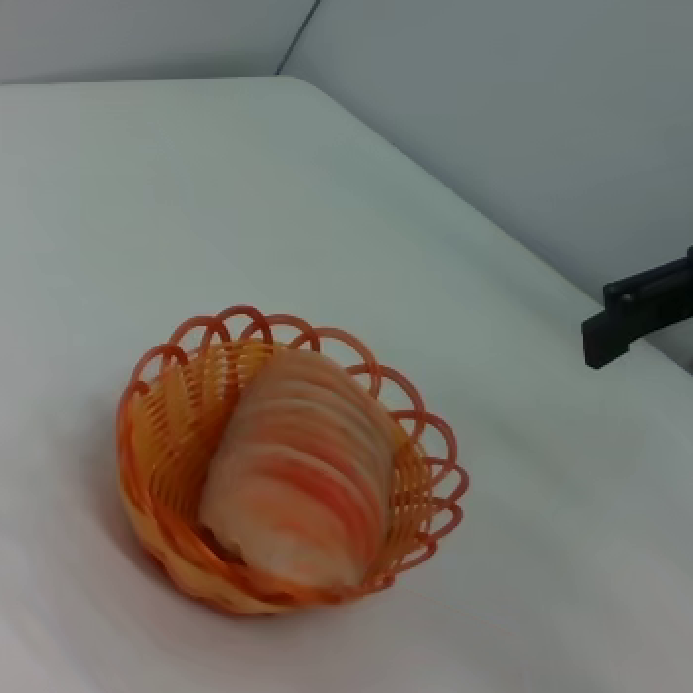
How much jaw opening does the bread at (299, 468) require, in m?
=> I'd estimate 0.071 m.
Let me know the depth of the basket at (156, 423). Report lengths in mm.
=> 460 mm from the camera.
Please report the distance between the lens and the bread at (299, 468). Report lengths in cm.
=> 44.0 cm, roughly.
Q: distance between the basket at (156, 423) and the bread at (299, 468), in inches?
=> Approximately 2.4 in.
